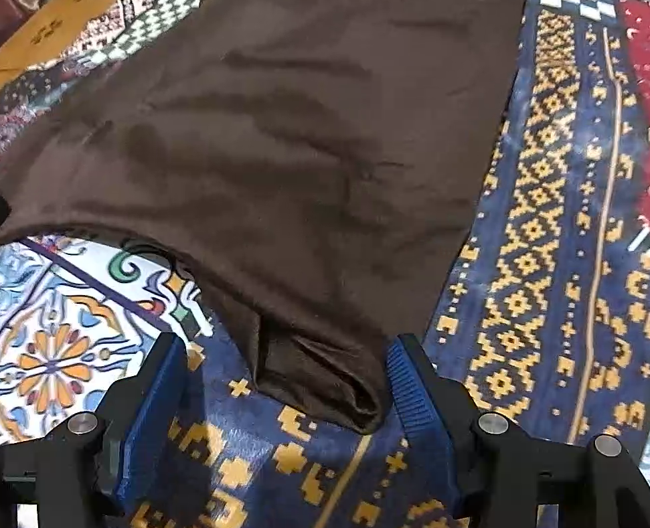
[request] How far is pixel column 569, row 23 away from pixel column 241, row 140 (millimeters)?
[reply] 223
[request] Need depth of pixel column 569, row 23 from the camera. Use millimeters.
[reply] 200
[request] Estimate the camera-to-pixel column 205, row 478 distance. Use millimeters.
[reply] 105
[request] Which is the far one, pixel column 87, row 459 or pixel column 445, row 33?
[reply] pixel column 445, row 33
